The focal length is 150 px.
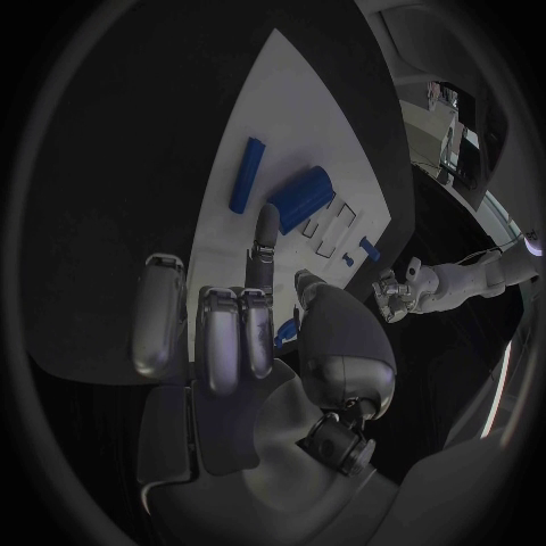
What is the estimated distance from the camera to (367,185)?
0.662ft

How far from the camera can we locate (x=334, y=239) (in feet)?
0.687

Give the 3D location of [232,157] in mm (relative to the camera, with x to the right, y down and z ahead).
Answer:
(-30, -76, 110)

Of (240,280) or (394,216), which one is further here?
(394,216)

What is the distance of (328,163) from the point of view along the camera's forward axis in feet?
0.496

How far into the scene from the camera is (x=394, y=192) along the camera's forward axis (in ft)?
0.833

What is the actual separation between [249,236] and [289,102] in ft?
0.369

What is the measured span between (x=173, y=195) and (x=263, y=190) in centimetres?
8.2

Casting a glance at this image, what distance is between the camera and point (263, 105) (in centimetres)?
9.5

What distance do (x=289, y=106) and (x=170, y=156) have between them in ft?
0.344

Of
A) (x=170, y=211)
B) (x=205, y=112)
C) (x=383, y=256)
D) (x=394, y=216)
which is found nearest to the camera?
(x=205, y=112)

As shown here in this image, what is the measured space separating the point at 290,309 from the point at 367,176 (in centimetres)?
24.1

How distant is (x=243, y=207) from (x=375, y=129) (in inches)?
8.33

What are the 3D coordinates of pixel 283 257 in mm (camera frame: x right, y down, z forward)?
(20, -16, 206)

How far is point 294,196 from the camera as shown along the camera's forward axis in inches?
5.09

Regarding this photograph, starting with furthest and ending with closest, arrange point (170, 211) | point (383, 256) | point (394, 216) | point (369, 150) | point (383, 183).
point (383, 256), point (394, 216), point (383, 183), point (369, 150), point (170, 211)

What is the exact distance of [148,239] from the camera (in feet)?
0.377

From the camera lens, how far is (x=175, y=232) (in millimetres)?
125

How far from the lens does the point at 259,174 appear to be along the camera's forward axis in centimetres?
12.9

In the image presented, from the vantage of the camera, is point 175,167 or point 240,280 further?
point 240,280

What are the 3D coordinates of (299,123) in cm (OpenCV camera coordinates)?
(2.8, -11.1, 11.5)

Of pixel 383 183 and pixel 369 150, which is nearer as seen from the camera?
pixel 369 150

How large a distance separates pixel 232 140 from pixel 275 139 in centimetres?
3.9
